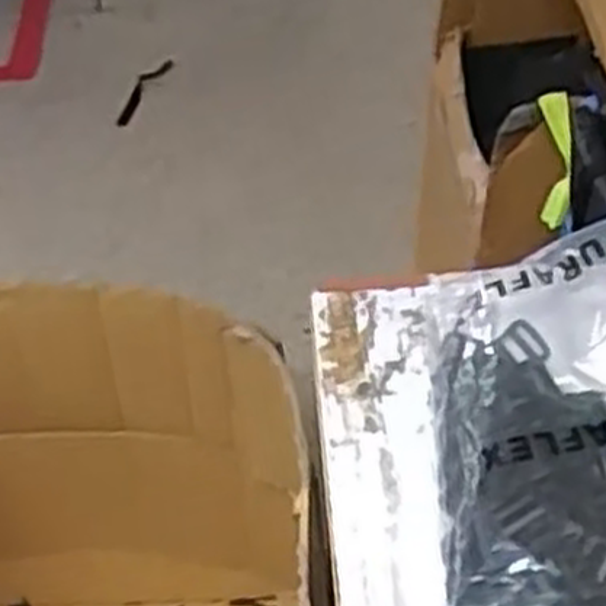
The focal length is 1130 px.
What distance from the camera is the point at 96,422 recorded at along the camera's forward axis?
46.25 inches

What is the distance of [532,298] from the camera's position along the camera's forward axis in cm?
60.7

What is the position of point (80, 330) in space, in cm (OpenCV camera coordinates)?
(-20.9, 2.7, 107.3)

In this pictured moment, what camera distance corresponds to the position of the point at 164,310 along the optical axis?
105.3cm

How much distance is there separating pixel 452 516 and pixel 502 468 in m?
0.04

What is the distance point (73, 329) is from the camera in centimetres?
106.9

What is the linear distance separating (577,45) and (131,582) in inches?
34.54

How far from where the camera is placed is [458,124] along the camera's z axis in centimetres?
135.8

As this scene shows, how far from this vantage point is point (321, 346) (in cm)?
66.3

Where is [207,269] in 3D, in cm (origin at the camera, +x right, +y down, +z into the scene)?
(-14.8, -5.0, 176.9)

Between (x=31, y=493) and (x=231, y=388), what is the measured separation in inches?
11.22

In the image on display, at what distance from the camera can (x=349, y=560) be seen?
545mm

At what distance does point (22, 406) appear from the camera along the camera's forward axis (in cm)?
115.5

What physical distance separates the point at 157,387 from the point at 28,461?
0.619 feet

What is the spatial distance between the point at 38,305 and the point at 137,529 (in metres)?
0.36

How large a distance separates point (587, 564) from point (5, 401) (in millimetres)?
765

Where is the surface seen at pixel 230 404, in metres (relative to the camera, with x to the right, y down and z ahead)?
(-0.074, 0.104, 1.153)

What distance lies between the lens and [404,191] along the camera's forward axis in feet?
5.85
